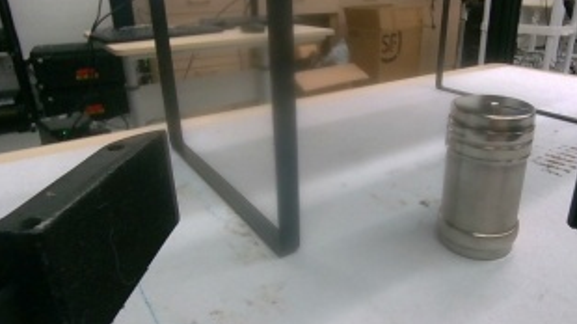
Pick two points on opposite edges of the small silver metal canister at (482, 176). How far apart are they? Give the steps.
Real span ~ 3.8 cm
Edges: (445, 171), (522, 182)
Apparent span = sqrt((522 - 445)**2 + (182 - 171)**2) = 78 px
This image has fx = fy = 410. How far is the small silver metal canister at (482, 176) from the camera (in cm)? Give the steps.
Distance = focal length * real span / apparent span = 410 * 3.8 / 78 = 20.0 cm
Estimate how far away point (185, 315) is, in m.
0.18
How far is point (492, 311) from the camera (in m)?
0.18
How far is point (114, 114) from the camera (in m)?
2.49
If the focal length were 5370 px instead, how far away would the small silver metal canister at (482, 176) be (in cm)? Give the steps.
Distance = focal length * real span / apparent span = 5370 * 3.8 / 78 = 261.6 cm
